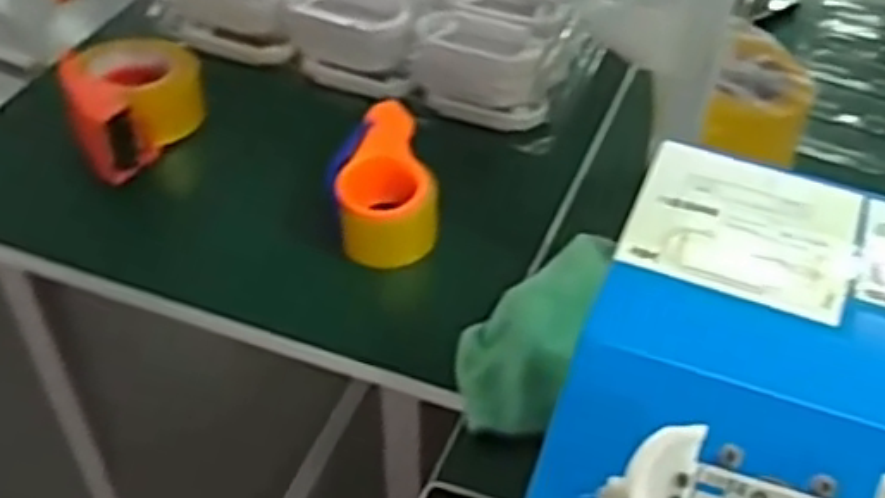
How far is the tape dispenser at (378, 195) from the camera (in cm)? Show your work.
Endpoints: (371, 106), (403, 268)
Physical size ~ 15.9 cm
Size in pixels = sqrt((403 - 371)**2 + (268 - 106)**2) = 165 px
Focal length ~ 990 px
Distance = focal length * physical size / size in pixels = 990 * 15.9 / 165 = 95.4 cm
